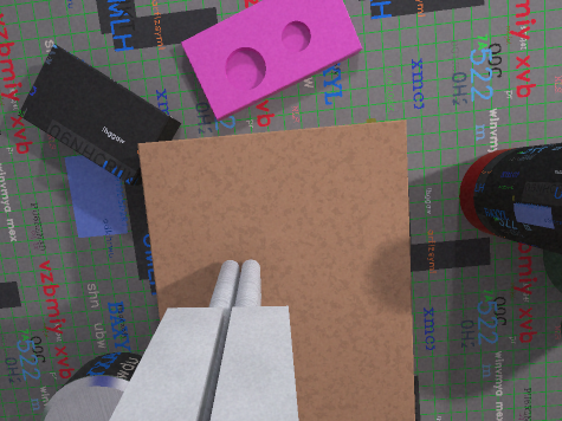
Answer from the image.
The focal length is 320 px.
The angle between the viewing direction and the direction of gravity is 7 deg.
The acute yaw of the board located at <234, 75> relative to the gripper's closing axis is 23 deg.
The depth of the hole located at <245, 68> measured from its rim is 0.5 centimetres.
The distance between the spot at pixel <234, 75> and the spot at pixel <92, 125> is 8.9 centimetres.
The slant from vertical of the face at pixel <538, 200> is 0 deg.
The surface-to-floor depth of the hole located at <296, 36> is 0.4 centimetres.
